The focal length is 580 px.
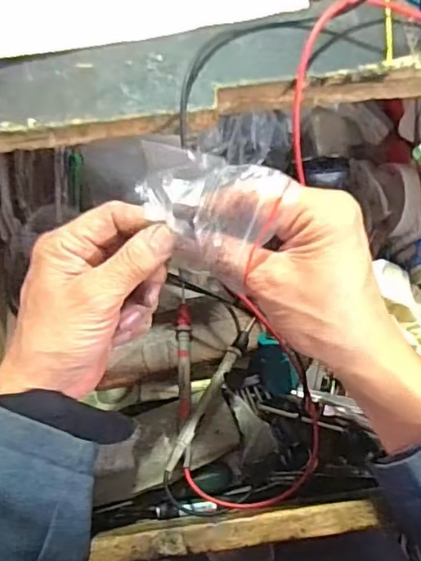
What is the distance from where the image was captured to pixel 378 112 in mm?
513

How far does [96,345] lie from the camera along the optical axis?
33.6 centimetres

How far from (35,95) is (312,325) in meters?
0.21

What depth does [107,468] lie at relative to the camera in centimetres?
42.2

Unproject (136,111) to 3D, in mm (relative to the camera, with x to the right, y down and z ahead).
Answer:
(-45, -95, 363)

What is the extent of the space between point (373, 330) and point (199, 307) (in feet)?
0.61

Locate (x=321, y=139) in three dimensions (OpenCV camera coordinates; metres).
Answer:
(0.093, -0.114, 0.530)

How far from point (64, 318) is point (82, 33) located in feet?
0.60

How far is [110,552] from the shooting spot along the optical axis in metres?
0.35

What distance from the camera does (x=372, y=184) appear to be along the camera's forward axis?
0.50 meters

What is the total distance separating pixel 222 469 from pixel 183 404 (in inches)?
2.59

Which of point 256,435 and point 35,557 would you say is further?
point 256,435

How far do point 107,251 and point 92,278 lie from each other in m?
0.03

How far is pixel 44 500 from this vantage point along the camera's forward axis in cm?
32.6

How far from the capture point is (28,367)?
32.6 centimetres

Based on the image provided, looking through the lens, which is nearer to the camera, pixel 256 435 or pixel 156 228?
pixel 156 228

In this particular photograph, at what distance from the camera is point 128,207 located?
1.161 ft

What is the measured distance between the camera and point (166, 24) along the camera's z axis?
397mm

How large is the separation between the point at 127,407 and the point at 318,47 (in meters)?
0.29

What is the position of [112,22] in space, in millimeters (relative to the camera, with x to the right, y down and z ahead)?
(-63, -156, 395)
